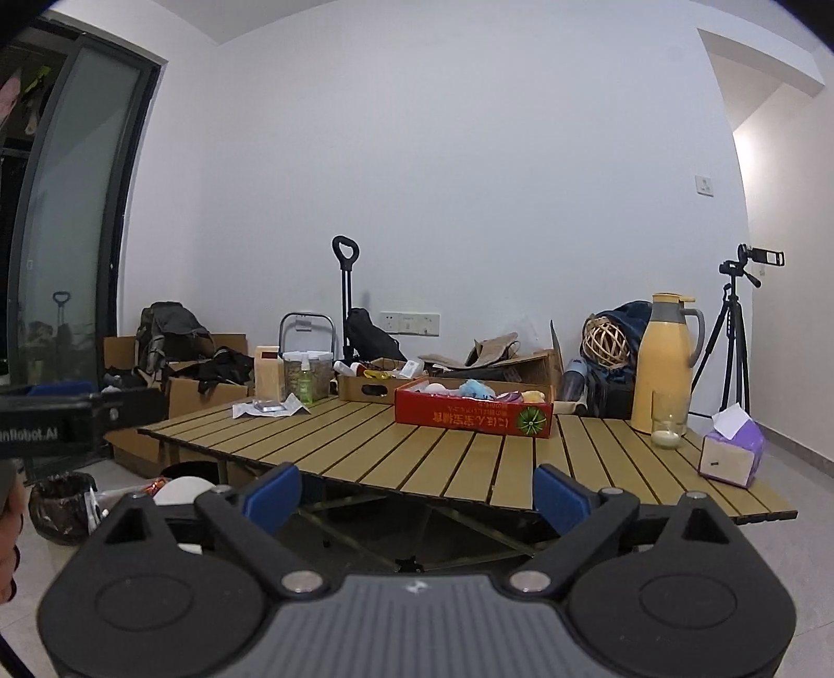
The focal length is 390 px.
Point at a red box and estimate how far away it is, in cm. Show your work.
Position in the image: (415, 408)
Endpoints: (394, 400), (552, 412)
Apparent size = √((552 - 394)² + (412 - 400)²) = 158 px
Real size ≈ 32.6 cm
Depth = focal length · real size / apparent size = 390 · 32.6 / 158 = 80.5 cm
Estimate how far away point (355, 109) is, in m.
1.54
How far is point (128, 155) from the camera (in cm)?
142.2
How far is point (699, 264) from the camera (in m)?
1.24
